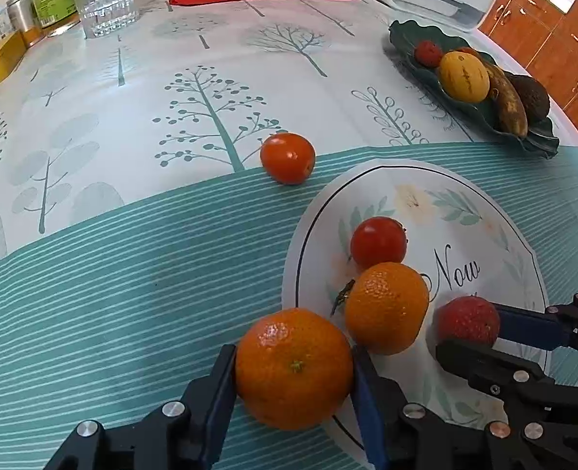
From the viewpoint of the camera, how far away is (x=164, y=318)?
12.4 cm

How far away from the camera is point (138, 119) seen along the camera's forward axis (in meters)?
0.181

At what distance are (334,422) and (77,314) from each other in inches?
5.31

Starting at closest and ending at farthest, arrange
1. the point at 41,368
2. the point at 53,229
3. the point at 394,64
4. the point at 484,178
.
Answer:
the point at 41,368 < the point at 53,229 < the point at 484,178 < the point at 394,64

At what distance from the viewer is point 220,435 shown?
7.2 cm

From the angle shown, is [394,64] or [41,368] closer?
[41,368]

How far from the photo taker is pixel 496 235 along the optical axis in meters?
0.179

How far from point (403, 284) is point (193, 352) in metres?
0.093

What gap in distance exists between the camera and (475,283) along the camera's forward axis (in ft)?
0.511

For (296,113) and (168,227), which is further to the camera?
(296,113)

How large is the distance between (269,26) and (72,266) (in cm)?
29.9

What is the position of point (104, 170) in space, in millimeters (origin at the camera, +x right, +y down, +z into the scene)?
(-114, -45, 158)

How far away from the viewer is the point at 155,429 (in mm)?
60

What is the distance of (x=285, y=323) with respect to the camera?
10.1cm

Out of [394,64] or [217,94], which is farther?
[394,64]

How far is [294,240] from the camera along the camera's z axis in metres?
0.151

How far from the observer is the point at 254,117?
0.627 feet

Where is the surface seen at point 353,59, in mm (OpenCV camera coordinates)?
(62, -175, 254)

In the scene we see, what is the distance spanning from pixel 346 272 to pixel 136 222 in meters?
0.113

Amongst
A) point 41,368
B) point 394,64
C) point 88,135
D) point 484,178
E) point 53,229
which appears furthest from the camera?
point 394,64

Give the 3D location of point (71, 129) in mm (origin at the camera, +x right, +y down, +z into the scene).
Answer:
(-164, -88, 173)

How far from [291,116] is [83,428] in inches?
8.00

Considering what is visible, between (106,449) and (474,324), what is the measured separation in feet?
0.508
